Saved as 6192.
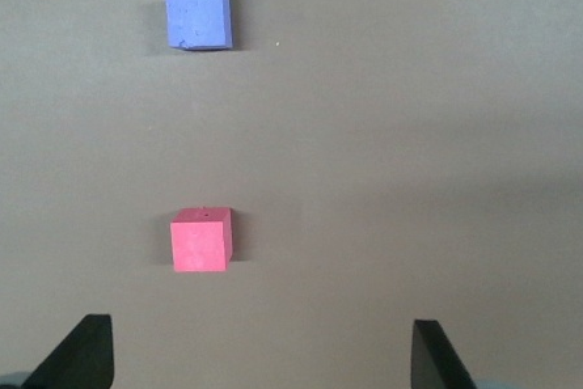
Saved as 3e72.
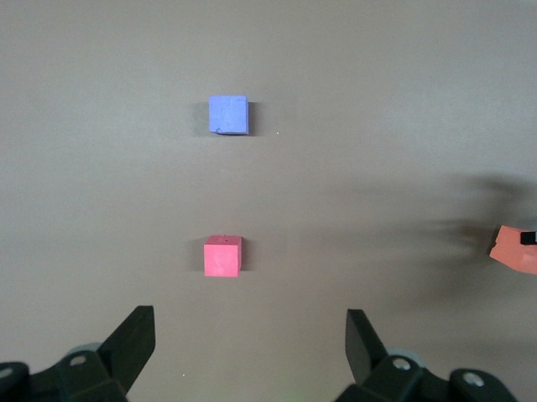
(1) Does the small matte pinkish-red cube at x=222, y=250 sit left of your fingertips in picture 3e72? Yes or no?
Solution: yes
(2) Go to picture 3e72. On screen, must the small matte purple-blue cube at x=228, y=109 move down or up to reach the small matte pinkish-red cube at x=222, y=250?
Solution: down
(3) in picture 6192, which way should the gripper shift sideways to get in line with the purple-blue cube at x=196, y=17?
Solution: left
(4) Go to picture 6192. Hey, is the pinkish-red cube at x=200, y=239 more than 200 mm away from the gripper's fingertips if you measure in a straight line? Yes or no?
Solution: yes
